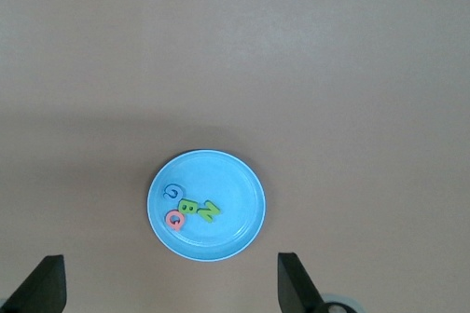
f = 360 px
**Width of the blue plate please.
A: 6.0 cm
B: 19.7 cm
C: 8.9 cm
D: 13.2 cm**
B

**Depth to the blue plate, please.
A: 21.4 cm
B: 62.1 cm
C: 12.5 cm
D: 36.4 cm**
B

